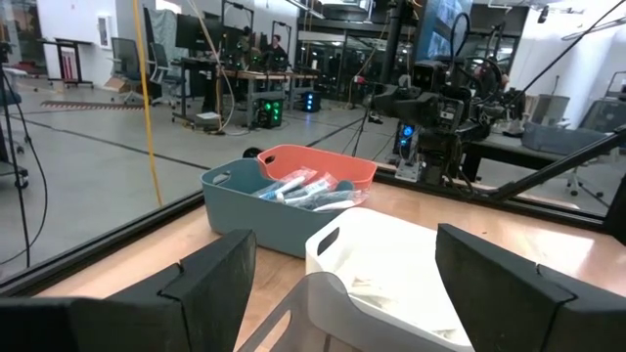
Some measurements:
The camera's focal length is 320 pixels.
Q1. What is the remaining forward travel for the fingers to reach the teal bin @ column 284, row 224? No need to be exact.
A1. About 253 millimeters

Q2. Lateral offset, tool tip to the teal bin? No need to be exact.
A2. Left 50 millimeters

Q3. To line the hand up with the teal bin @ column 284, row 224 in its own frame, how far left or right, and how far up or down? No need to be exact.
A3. Left 50 millimeters / down 130 millimeters

